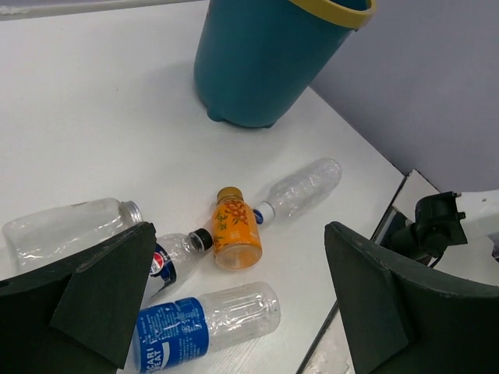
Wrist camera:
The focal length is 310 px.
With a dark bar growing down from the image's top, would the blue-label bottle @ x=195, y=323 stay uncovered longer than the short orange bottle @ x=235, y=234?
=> Yes
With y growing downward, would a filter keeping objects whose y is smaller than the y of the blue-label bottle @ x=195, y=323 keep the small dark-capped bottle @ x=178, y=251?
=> Yes
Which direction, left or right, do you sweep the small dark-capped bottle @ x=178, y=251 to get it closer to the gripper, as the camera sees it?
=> Right
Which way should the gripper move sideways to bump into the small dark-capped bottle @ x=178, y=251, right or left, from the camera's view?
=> Left
